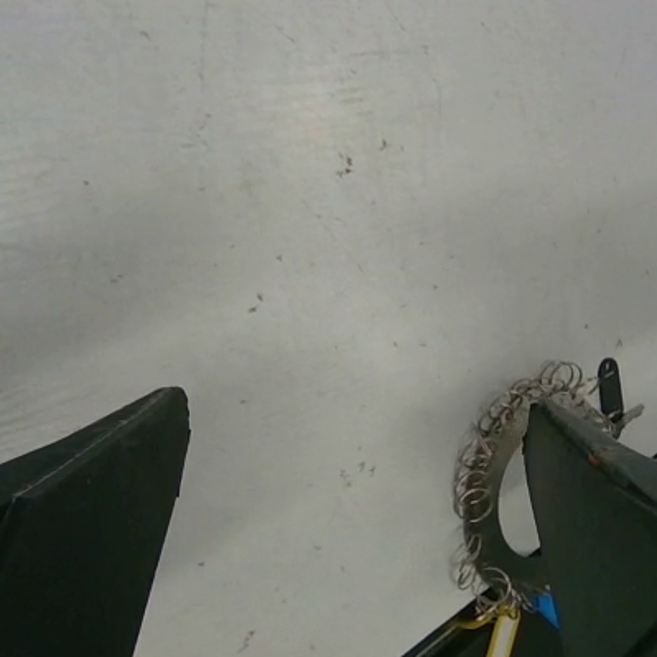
1. Relative to my gripper, is the yellow tag at pixel (501,643) on the left or the right?
a) left
b) right
b) right
2. What advance is still needed to bring the fingertips level with the yellow tag at pixel (501,643)?
a) 36 millimeters
b) 26 millimeters
b) 26 millimeters
